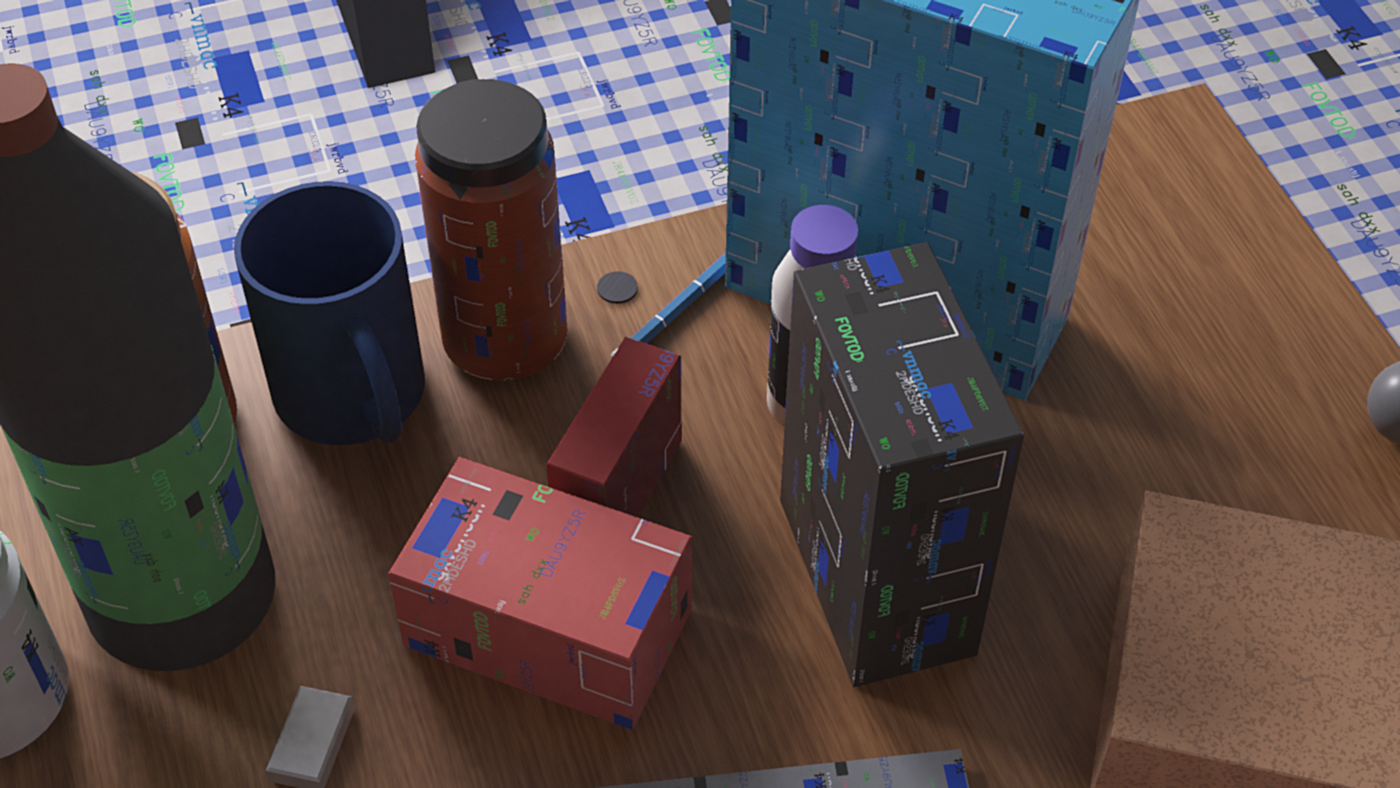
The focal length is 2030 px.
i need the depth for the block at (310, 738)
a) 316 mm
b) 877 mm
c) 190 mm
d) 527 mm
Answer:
b
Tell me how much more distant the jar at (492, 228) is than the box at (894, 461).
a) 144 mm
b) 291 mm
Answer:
a
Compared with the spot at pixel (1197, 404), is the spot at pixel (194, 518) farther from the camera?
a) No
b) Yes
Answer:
a
